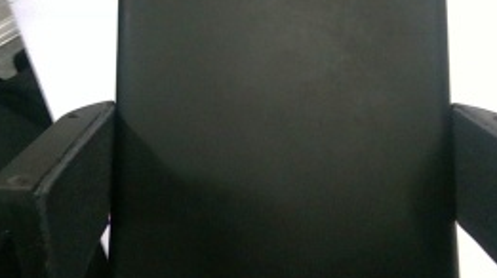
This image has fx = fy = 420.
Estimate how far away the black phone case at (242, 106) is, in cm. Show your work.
Physical span ≈ 6.5 cm
Opposite edges: (119, 106), (448, 106)
Span in the image = 448 - 119 = 329 px
Depth = focal length * physical span / span in the image = 420 * 6.5 / 329 = 8.3 cm
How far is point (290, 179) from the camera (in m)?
0.079
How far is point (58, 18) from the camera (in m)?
0.292
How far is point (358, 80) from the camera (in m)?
0.080
